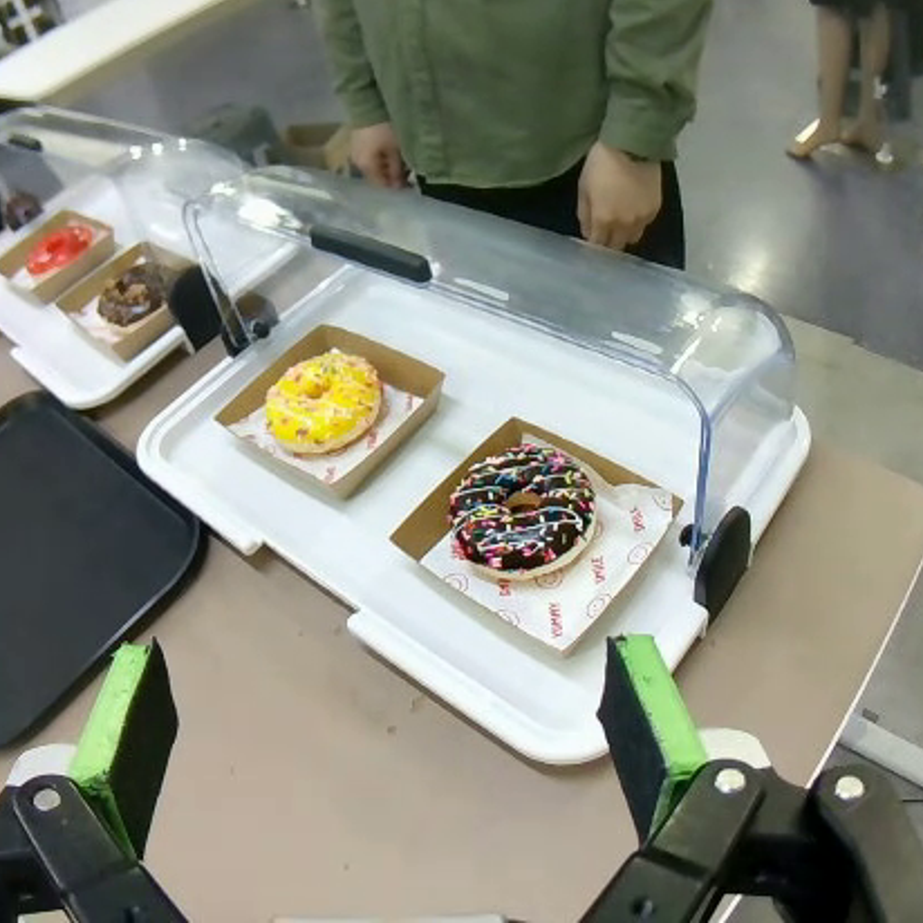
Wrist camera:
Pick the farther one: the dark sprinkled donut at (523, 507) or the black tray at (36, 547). The black tray.
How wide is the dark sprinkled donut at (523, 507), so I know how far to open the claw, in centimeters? Around 9.2 centimeters.
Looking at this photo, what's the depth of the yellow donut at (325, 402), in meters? Around 0.611 meters.
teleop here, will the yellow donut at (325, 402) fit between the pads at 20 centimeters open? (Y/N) Y.
